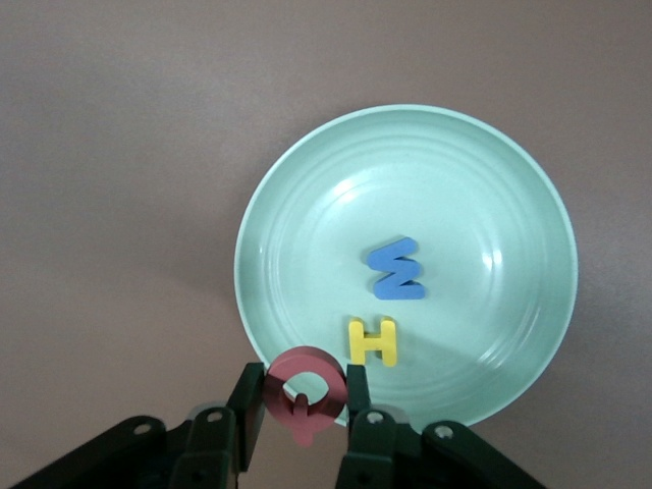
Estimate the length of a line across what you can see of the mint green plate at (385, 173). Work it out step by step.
Real span ≈ 19.5 cm
Opposite edges: (256, 192), (567, 325)
Apparent span = √((567 - 256)² + (325 - 192)²) = 338 px
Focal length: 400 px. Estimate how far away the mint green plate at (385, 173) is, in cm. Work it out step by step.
Distance = focal length × real span / apparent span = 400 × 19.5 / 338 = 23.1 cm
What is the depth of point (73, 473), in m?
0.091
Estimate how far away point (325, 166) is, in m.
0.243
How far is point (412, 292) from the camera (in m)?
0.249
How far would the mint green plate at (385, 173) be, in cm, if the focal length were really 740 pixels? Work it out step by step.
Distance = focal length × real span / apparent span = 740 × 19.5 / 338 = 42.7 cm
